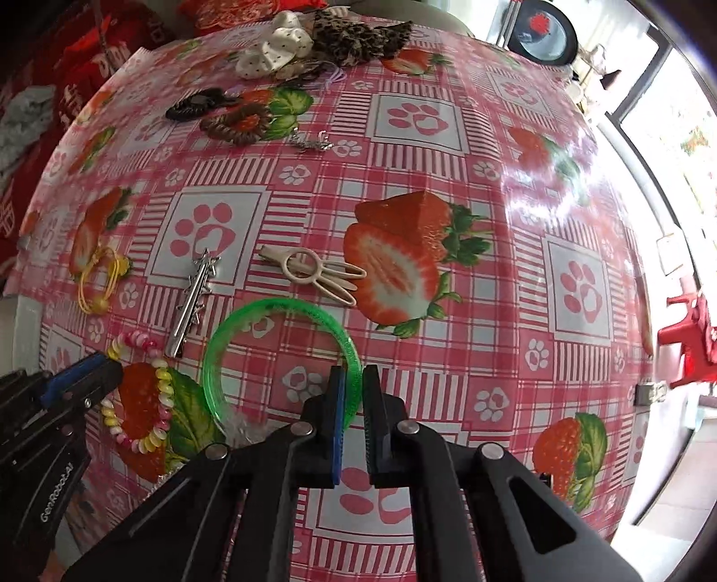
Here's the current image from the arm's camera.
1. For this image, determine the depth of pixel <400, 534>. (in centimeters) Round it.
11
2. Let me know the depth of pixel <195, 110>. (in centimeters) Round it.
17
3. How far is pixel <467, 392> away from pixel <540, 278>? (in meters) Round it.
0.09
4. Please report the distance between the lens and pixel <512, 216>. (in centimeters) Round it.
15
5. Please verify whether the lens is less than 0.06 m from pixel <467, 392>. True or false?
False.
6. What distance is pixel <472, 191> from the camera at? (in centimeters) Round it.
16
